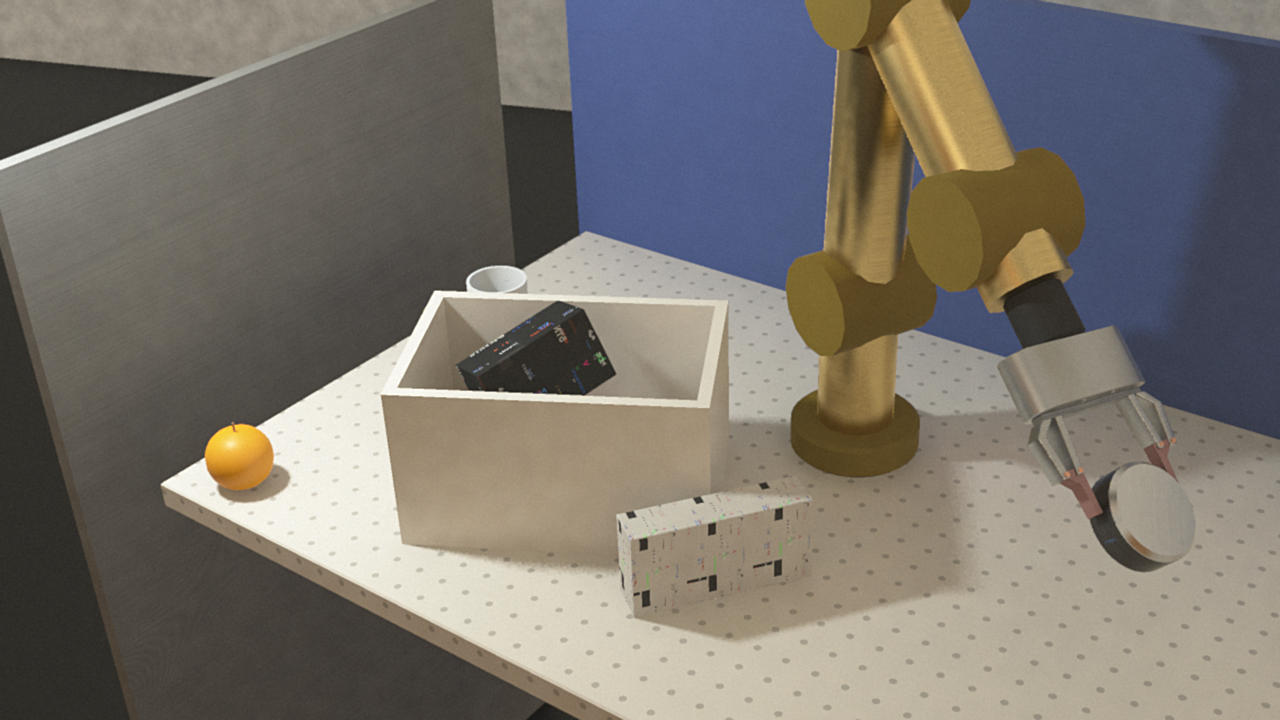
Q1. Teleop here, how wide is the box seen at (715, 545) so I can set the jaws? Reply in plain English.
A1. From the image, the width of the box seen at (715, 545) is estimated at 0.1m.

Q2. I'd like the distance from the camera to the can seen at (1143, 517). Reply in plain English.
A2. In this image, the depth of the can seen at (1143, 517) is roughly 1.2m.

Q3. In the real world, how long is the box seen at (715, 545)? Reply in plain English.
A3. Measured end to end, the box seen at (715, 545) is approximately 0.2m.

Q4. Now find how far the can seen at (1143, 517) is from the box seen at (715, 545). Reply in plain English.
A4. The estimated distance from the can seen at (1143, 517) to the box seen at (715, 545) is 0.4m.

